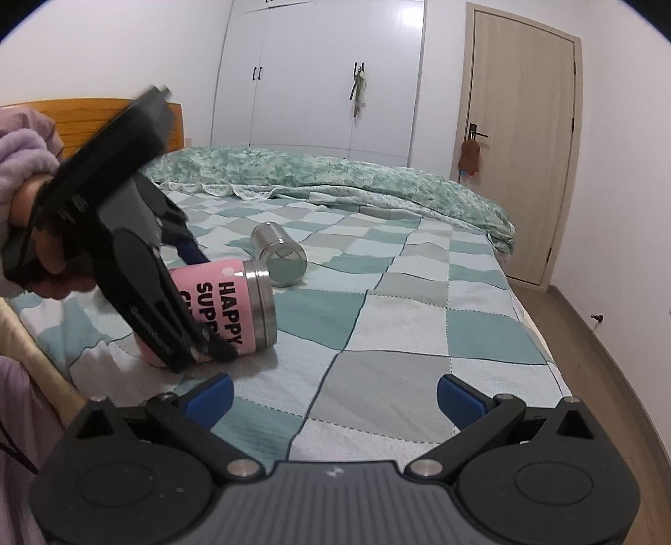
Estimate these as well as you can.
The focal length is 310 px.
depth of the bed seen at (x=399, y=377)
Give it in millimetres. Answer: ~232 mm
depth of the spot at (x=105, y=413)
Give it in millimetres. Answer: ~65 mm
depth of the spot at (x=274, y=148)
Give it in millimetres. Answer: ~2166 mm
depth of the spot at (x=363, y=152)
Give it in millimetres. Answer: ~2004 mm
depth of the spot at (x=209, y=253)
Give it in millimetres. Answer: ~463 mm
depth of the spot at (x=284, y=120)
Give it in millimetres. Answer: ~2055 mm
